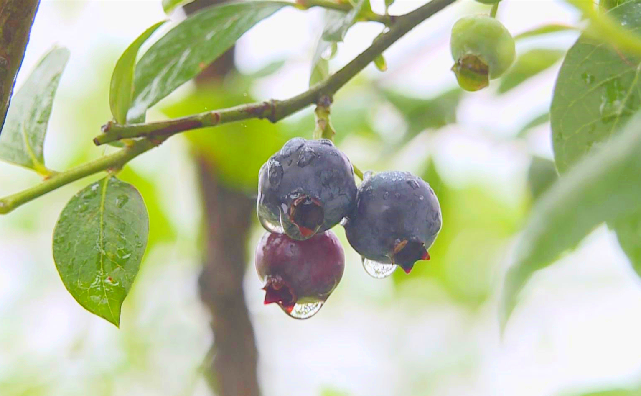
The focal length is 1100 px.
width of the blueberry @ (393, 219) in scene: 14 millimetres.
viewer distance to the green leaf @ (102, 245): 174 millimetres.
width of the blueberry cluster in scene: 28 millimetres.
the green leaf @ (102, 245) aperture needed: 15 millimetres.
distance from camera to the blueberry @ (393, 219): 164 millimetres.
